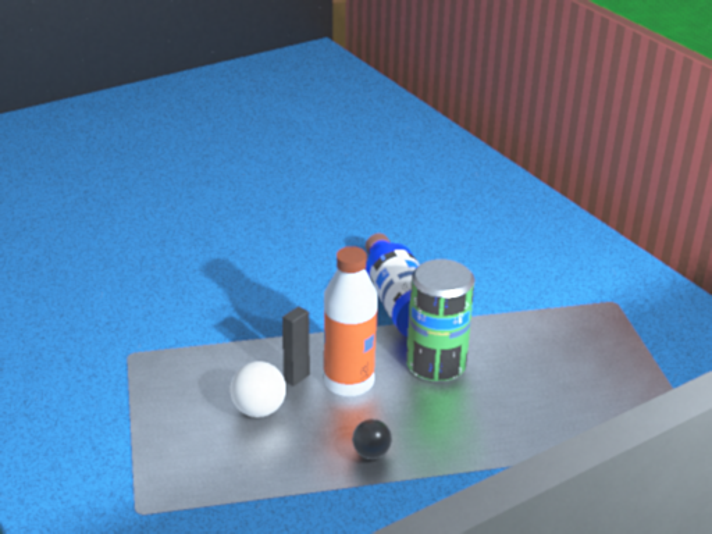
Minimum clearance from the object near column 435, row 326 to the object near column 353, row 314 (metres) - 0.040 m
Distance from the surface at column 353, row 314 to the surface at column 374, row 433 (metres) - 0.122 m
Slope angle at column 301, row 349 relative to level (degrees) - 90°
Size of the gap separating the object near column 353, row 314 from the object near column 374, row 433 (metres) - 0.069 m
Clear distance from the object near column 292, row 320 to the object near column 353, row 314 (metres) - 0.015 m
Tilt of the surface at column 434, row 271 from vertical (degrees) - 90°
